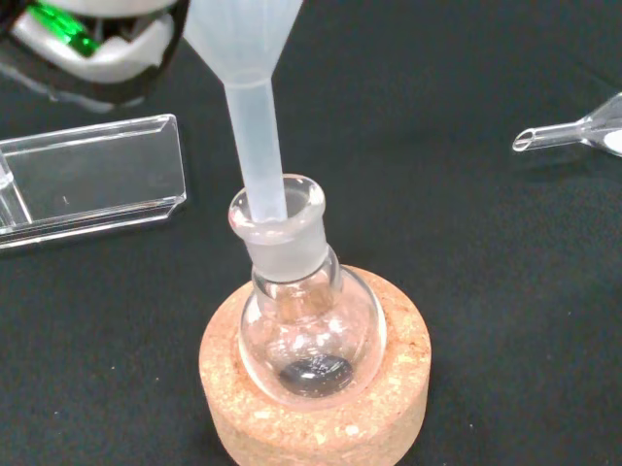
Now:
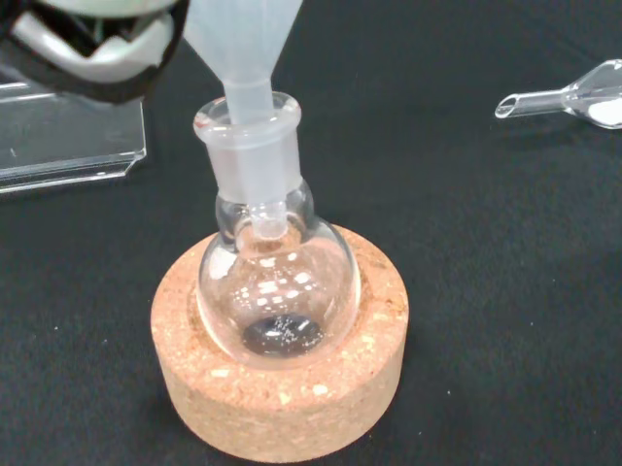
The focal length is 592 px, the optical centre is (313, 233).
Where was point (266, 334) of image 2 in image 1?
[302, 376]
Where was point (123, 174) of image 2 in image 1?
[166, 216]
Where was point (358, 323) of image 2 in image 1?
[384, 365]
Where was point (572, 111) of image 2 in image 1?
[588, 141]
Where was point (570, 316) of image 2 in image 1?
[586, 349]
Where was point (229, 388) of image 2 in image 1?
[271, 429]
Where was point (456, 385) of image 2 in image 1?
[478, 418]
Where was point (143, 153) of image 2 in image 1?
[183, 197]
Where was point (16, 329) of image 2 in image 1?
[77, 369]
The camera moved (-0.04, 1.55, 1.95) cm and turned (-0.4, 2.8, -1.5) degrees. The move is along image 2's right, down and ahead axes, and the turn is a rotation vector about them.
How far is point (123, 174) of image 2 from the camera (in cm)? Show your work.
Same point in image 1: (166, 216)
Lens distortion: small
Corrected for the turn = (166, 216) rotated by (0.4, -2.8, 1.5) degrees = (135, 207)
Shift in y = 207 - 174 = 33 px
Pixels from centre = 207 - 233 = -26 px
Depth = (focal length · move down - pixels from centre · move ahead) / shift = (592 · 1.55 - (-26) · 1.95) / 33 = (917.6 - (-50.7)) / 33 = 968.3 / 33 = 29.3 cm
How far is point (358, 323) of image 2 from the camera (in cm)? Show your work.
Same point in image 1: (384, 365)
Lens distortion: small
Corrected for the turn = (384, 365) rotated by (0.4, -2.8, 1.5) degrees = (351, 362)
Shift in y = 362 - 323 = 39 px
Pixels from centre = 362 - 233 = 129 px
Depth = (focal length · move down - pixels from centre · move ahead) / shift = (592 · 1.55 - 129 · 1.95) / 39 = (917.6 - 251.55) / 39 = 666.05 / 39 = 17.1 cm
